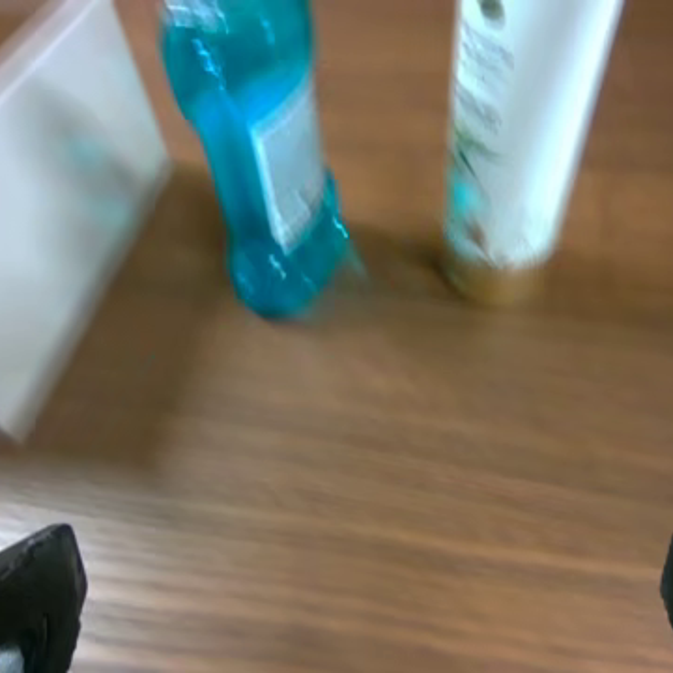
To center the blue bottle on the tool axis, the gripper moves 49 millimetres left and 76 millimetres up.
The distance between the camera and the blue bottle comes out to 187 millimetres.
